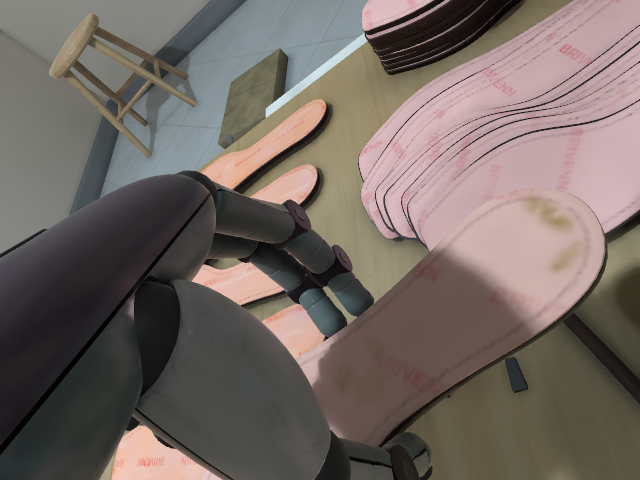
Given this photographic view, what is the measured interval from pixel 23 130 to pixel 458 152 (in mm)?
2172

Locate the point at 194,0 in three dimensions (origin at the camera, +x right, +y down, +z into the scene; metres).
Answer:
(-0.572, -1.092, 1.972)

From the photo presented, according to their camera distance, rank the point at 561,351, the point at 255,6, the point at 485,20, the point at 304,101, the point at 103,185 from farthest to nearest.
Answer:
the point at 103,185
the point at 255,6
the point at 304,101
the point at 485,20
the point at 561,351

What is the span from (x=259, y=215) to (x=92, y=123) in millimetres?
2449

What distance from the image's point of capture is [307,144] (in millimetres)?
464

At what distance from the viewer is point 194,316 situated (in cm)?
8.1

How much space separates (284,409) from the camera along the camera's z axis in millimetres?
89

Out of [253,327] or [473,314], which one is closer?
[253,327]

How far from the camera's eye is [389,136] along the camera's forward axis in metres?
0.385

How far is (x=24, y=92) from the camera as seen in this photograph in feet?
6.519

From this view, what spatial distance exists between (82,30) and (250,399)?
6.327ft

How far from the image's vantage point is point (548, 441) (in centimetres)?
21.9

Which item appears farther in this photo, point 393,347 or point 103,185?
point 103,185

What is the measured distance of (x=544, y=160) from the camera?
26.6cm

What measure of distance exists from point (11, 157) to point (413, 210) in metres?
2.054

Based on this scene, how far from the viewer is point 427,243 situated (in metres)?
0.293

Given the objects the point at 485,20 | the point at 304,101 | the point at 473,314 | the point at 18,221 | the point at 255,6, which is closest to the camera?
the point at 473,314

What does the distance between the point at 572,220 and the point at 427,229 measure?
0.479 ft

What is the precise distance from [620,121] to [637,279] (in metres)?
0.092

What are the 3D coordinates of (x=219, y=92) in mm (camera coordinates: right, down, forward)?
(-397, -583, 1711)

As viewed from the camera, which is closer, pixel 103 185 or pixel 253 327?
pixel 253 327

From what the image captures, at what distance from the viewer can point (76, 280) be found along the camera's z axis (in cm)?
7.1

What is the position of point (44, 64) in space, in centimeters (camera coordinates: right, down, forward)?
(-136.2, -86.7, 213.9)
